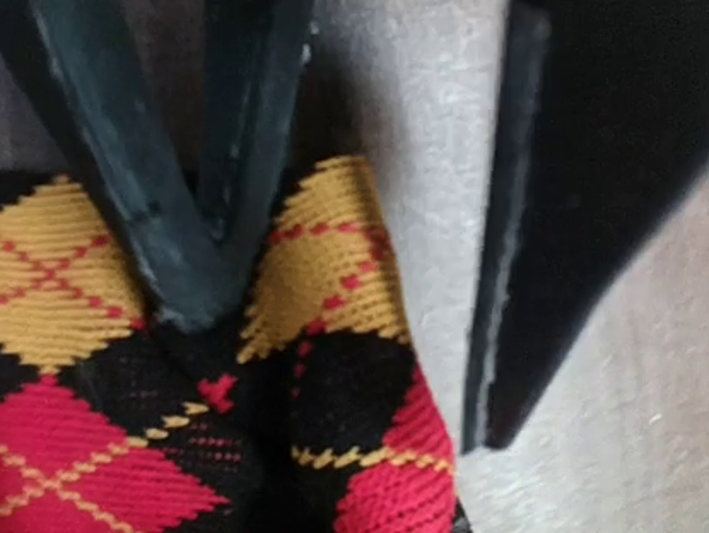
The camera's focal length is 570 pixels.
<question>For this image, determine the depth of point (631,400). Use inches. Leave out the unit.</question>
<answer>4.7</answer>
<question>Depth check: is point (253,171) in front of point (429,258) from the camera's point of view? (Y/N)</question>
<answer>Y</answer>
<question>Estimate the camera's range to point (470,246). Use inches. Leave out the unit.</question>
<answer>4.4</answer>
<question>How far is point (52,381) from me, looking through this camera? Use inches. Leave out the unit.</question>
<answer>3.4</answer>
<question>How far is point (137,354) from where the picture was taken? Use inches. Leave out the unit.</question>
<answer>3.5</answer>
